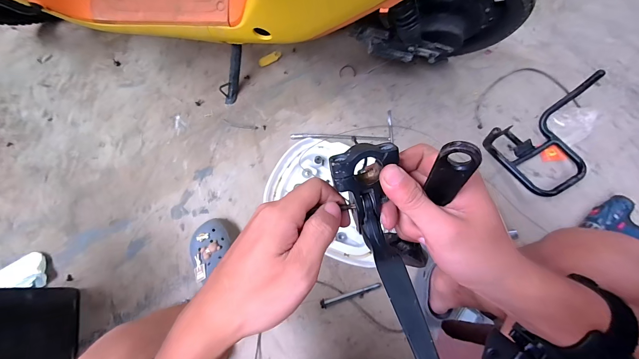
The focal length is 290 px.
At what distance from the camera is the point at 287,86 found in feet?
2.790

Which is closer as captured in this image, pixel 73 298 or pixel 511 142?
pixel 73 298

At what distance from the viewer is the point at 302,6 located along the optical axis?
22.31 inches

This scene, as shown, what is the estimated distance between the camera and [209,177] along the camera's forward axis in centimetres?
76.2

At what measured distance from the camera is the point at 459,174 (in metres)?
0.182

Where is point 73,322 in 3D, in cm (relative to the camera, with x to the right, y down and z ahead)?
(-53.5, 31.1, 62.1)

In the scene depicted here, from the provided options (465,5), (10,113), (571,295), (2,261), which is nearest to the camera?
(571,295)

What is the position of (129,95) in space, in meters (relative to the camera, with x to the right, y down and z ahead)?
(-0.552, -0.244, 0.830)

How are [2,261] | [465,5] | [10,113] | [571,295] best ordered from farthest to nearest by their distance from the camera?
[10,113], [2,261], [465,5], [571,295]

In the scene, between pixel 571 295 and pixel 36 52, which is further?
pixel 36 52

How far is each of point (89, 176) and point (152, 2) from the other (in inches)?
18.43

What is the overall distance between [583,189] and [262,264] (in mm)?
940

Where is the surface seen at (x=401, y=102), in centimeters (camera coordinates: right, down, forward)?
(24.0, -22.3, 83.1)

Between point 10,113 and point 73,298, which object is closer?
point 73,298

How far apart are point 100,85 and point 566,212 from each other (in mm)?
1343

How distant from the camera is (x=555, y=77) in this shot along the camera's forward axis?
0.839 m

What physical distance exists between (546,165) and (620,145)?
0.734 feet

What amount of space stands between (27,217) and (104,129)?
0.919ft

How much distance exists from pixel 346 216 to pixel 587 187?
873 millimetres

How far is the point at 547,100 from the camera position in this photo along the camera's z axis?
83.4 cm

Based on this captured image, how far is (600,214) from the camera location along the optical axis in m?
0.700

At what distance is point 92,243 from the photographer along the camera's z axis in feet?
2.303

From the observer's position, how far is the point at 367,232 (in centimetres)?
22.8
